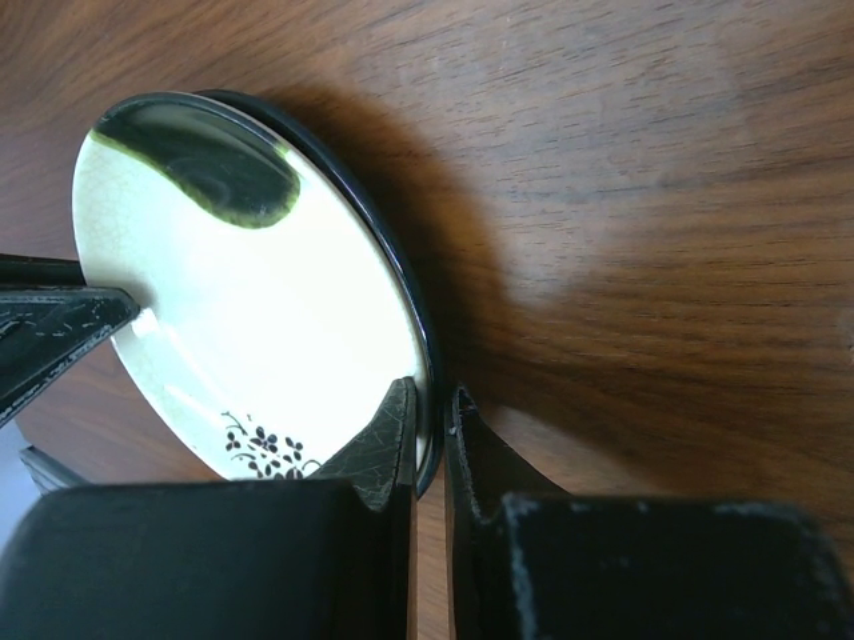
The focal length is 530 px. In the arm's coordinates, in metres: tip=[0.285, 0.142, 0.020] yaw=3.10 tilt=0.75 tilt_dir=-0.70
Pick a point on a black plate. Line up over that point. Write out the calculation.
Black plate: at (271, 116)
Where the gripper would land: (456, 374)
Error right in the picture ≈ -0.040 m
Error up in the picture ≈ 0.071 m
Picture right, in the arm's axes = (cos(yaw), sin(yaw)) = (cos(3.10), sin(3.10)) = (-0.999, 0.042)
Picture up, in the arm's axes = (-sin(yaw), cos(yaw)) = (-0.042, -0.999)
Move = error right × picture right + error up × picture up = -0.040 × (-0.999, 0.042) + 0.071 × (-0.042, -0.999) = (0.037, -0.073) m
Target = tip + move = (0.285, 0.142) + (0.037, -0.073) = (0.322, 0.069) m
Length of the move = √(0.037² + (-0.073)²) = 0.082 m
Already lined up (within 0.02 m)? 0.082 ≥ 0.02, so no
